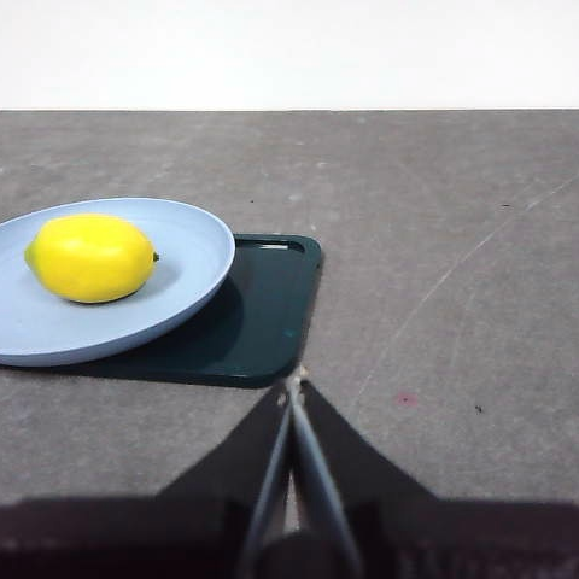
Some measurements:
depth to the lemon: 33.1cm
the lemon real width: 5.6cm
